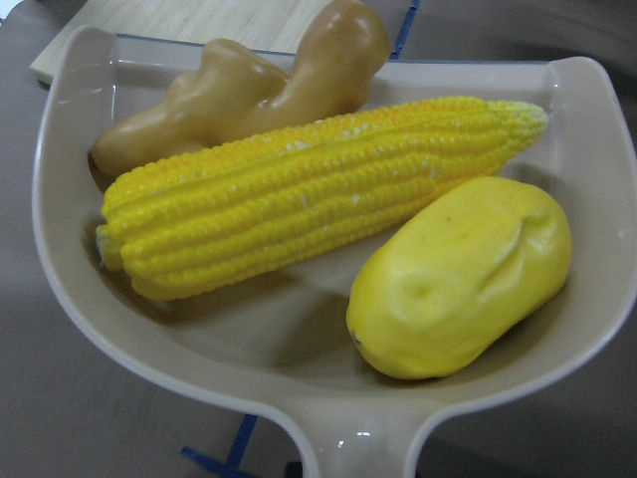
Prompt: Range to the point at 624,56? Reply in plain English.
Response: The depth is 53cm.

Prompt: From this vantage point, how far off is the point at 0,249? Reply in plain English.
Response: Estimated at 39cm.

Prompt: Now find how far the point at 0,249 is from the point at 624,56. Reply in plain English.
Response: Straight line: 68cm.

Prompt: In the actual world, the point at 130,207 is how far from the point at 352,249? Reply in plain English.
Response: That's roughly 9cm.

Prompt: whats closer to the camera the point at 352,249 or the point at 166,173
Reply in plain English.
Response: The point at 166,173 is the nearer one.

Prompt: Distance of the point at 166,173 relative to the point at 186,273? Reply in plain English.
Response: 4cm

Prompt: the camera and the point at 219,232 less than 40cm apart? Write 1 for yes and 0 for no.
Response: 1

Prompt: Depth reading at the point at 130,207? Reply in plain English.
Response: Close to 16cm.

